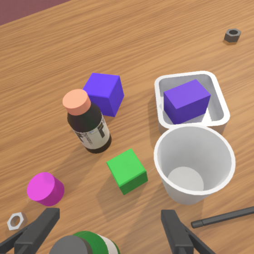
**Depth of the bottle near (87,121) from the viewer?**
Roughly 23.5 centimetres

**distance from camera to the nut near (14,219)?**
Roughly 25.2 centimetres

**Depth estimate for the spot at pixel (14,134), please.**
Roughly 34.1 centimetres

**How far away from the viewer does the tray near (213,109) sit?**
Roughly 30.4 centimetres

